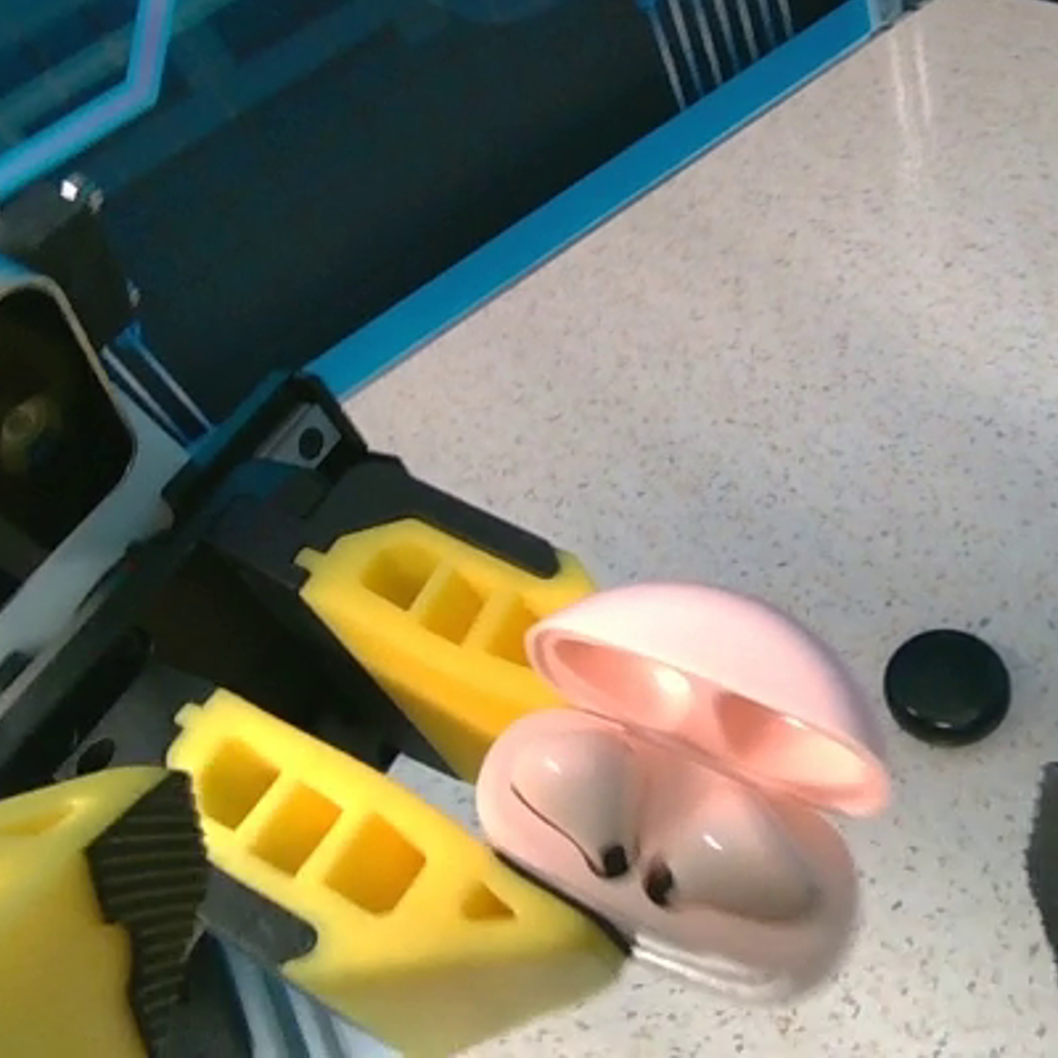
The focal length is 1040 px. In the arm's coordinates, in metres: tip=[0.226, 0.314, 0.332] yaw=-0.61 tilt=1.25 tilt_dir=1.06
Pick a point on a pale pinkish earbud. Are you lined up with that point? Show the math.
Pale pinkish earbud: pixel (580, 786)
Where the gripper would land if it went straight down: (705, 943)
Offset right in the image ≈ -0.013 m
Offset up in the image ≈ 0.017 m
Image right, in the arm's axes = (cos(yaw), sin(yaw)) = (cos(-0.61), sin(-0.61)) = (0.820, -0.573)
Image up, in the arm's axes = (-sin(yaw), cos(yaw)) = (0.573, 0.820)
Move = offset right * image right + offset up * image up = -0.013 * (0.820, -0.573) + 0.017 * (0.573, 0.820) = (-0.001, 0.021) m
New position = tip + move = (0.226, 0.314) + (-0.001, 0.021) = (0.225, 0.335) m
Length of the move = sqrt((-0.001)^2 + 0.021^2) = 0.021 m
Lined up (within 0.02 m)? 0.021 >= 0.02, so no
